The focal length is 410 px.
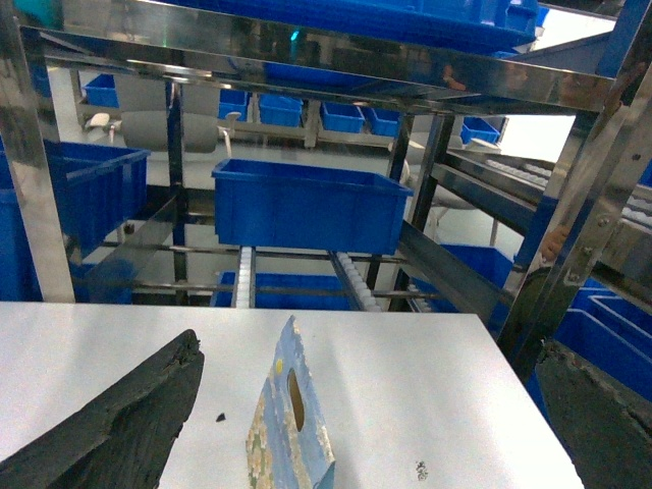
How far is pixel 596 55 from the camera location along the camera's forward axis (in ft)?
1.717

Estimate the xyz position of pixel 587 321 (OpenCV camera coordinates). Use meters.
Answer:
(0.730, 0.201, 1.159)

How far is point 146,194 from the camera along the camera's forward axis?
1.144m

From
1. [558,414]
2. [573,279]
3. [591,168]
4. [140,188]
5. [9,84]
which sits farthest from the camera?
[140,188]

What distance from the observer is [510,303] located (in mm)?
630

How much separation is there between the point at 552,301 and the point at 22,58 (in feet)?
2.450

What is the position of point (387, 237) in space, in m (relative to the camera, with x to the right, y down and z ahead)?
(0.133, -0.035, 1.005)

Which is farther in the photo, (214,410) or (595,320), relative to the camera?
(595,320)

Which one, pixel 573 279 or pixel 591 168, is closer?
pixel 591 168

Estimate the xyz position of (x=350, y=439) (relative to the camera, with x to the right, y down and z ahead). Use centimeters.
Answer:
(1.7, 18.6, 39.9)

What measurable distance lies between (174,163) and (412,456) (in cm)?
98.1

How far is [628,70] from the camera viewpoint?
46.9 centimetres

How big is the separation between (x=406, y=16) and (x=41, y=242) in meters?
0.465

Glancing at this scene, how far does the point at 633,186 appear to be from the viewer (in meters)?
0.563

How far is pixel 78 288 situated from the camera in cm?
51.5

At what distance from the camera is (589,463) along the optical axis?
0.277 ft

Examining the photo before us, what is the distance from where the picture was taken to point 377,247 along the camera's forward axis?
3.310 feet

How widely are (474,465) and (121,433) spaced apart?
16.14 inches

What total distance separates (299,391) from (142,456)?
0.639 ft

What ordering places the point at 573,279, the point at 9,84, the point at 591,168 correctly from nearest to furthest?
the point at 9,84 < the point at 591,168 < the point at 573,279

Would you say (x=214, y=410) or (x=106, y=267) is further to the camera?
(x=106, y=267)

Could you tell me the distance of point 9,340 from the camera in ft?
1.451
